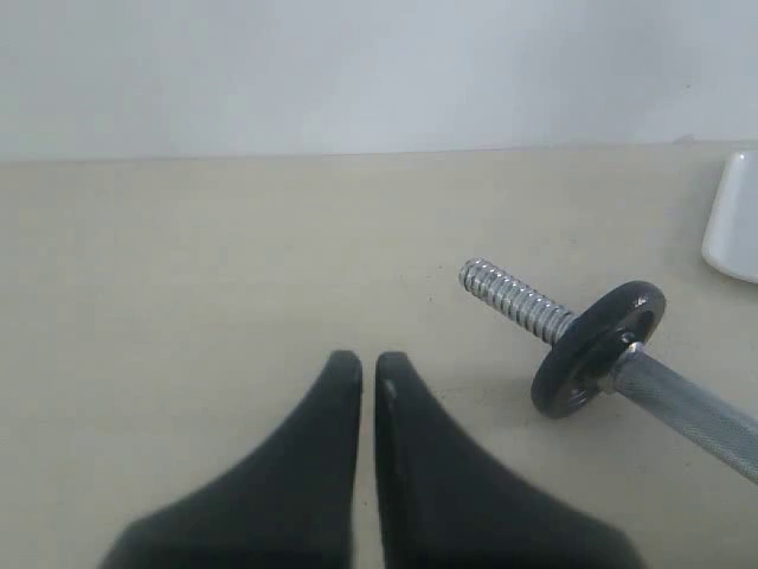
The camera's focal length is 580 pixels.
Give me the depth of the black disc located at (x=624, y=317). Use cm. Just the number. 30.3
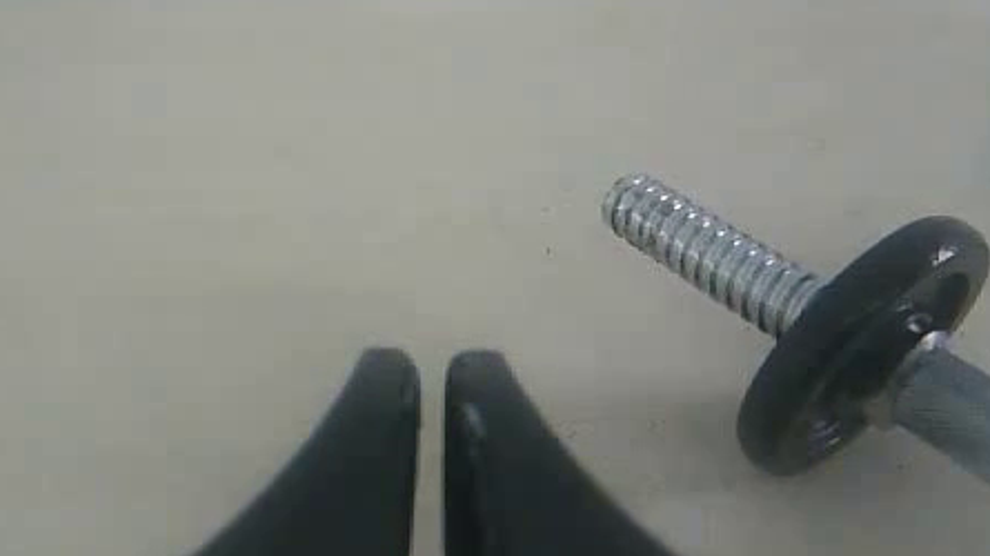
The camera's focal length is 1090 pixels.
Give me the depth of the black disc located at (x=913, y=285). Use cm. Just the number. 30.3
